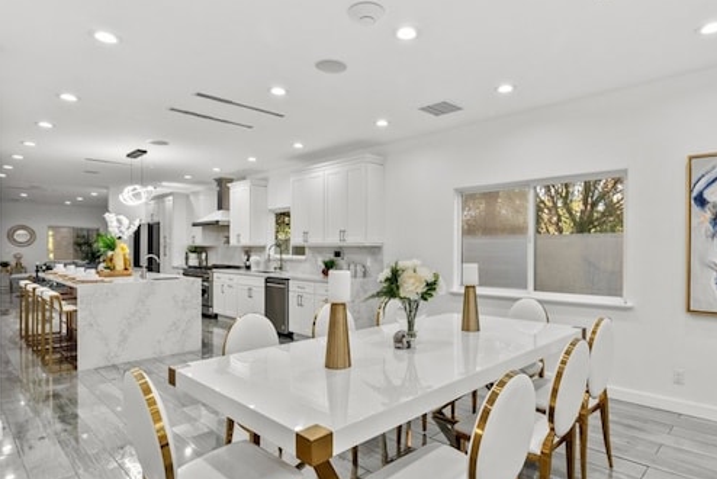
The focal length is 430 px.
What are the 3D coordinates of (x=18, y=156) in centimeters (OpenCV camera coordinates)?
(-506, -124, 679)

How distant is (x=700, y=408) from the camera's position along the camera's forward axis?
3134mm

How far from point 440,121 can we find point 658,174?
2105 mm

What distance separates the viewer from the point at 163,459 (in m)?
1.38

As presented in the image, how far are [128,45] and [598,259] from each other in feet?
13.4

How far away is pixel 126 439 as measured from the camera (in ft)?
9.84

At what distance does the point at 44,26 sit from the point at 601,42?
11.6ft

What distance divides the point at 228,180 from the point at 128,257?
8.73 ft

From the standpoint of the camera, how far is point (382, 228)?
5.59 m

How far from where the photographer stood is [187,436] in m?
3.02

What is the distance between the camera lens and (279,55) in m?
3.10

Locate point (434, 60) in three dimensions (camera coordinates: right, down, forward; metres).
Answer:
(0.56, -1.29, 3.11)

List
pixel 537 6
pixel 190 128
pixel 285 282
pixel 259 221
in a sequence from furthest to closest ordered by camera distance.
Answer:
pixel 259 221 → pixel 285 282 → pixel 190 128 → pixel 537 6

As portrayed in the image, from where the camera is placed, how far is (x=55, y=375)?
4488 millimetres

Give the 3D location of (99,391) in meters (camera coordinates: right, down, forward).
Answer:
(-2.32, 1.37, 4.01)

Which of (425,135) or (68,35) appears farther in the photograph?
(425,135)

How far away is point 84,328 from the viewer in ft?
15.6

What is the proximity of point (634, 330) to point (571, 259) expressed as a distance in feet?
2.72

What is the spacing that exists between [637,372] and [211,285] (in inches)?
264

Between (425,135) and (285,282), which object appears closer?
(425,135)

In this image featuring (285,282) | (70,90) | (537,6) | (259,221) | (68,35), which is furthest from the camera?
(259,221)

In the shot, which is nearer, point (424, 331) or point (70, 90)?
point (424, 331)

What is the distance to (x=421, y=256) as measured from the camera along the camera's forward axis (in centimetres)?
514
